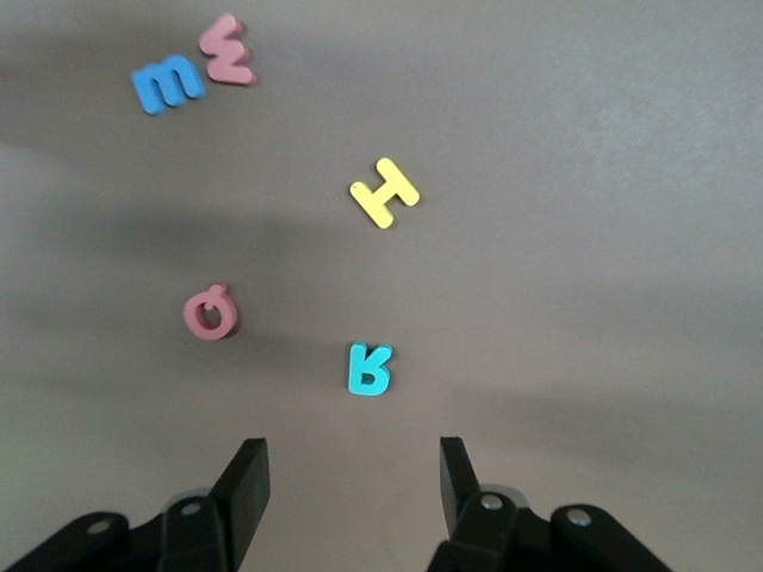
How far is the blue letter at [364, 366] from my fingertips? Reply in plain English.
About 12.8cm.
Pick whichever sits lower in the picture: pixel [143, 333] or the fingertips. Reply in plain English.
The fingertips are lower in the picture.
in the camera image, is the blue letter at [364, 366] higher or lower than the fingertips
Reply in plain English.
The blue letter at [364, 366] is higher in the camera image.
